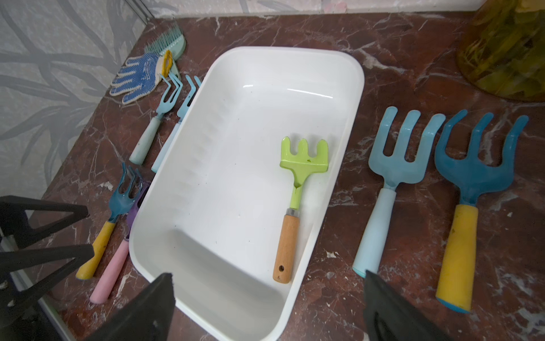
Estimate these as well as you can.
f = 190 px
A vertical line sweeps across the photo from left to right. Which does it reach last, the yellow handle near (455, 287) or the wooden handle near (290, 225)? The yellow handle
Would a block dropped immediately to the image-right of the yellow handle near (455, 287) crowd the space between the yellow handle near (455, 287) and the wooden handle near (290, 225)? No
